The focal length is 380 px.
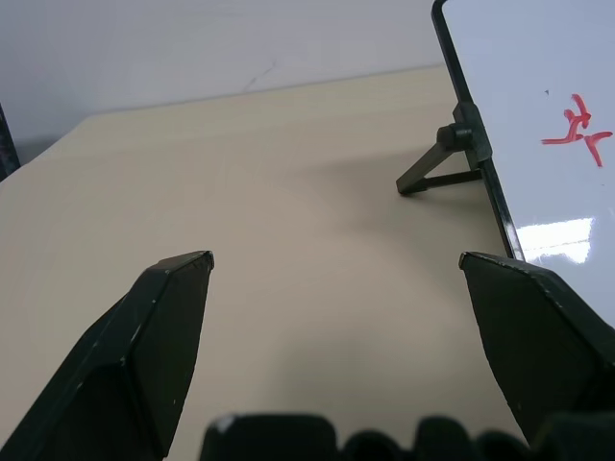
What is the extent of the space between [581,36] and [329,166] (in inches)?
7.34

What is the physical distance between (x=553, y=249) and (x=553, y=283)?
10.4cm

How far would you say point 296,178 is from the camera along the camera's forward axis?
1.048ft

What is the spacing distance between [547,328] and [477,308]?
0.092 ft

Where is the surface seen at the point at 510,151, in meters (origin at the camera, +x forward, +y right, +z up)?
(0.175, 0.094, 0.038)

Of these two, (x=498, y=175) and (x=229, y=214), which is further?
(x=229, y=214)

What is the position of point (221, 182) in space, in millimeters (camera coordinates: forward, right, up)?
(334, -75, 44)

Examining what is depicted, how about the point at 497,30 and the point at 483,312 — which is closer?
the point at 483,312

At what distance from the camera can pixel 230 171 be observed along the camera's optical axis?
0.349 meters

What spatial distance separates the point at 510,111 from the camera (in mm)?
181

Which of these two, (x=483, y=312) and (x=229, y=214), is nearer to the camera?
(x=483, y=312)

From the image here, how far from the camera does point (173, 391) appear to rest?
7.3 cm

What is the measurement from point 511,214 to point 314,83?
0.422 metres

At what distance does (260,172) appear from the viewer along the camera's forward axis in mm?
338

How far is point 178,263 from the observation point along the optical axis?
3.29 inches

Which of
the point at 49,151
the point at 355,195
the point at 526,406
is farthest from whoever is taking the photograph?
the point at 49,151

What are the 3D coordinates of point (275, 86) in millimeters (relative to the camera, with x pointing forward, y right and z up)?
(530, -44, 204)

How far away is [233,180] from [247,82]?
25.3 centimetres

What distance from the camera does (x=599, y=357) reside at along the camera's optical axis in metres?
0.060

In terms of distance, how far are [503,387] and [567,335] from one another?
2.4 centimetres

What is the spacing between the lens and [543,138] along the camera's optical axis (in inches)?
6.97

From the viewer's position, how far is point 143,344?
2.47 inches

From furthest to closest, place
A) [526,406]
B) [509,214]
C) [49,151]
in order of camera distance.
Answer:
[49,151], [509,214], [526,406]
